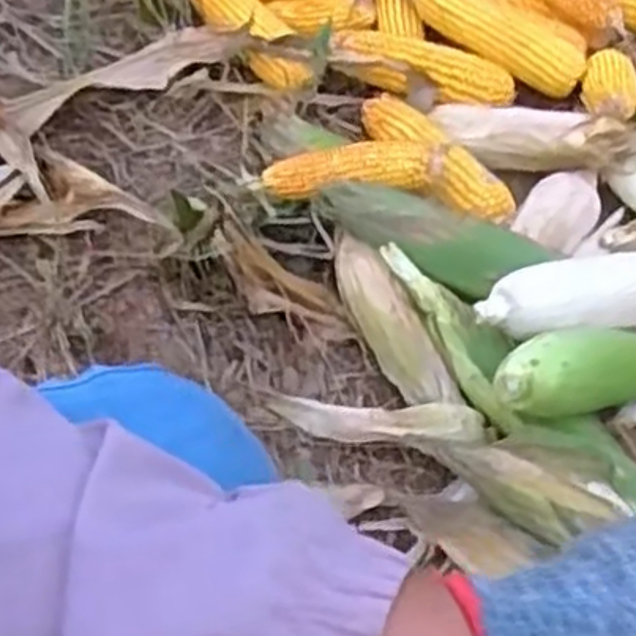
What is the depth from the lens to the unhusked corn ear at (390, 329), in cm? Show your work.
Edges: (337, 232), (437, 404)
Physical span parallel to the image plane ~ 18.0 cm
Apparent span = sqrt((437 - 337)**2 + (404 - 232)**2) = 199 px
Focal length ~ 1010 px
Depth = focal length * physical span / apparent span = 1010 * 18.0 / 199 = 91.4 cm
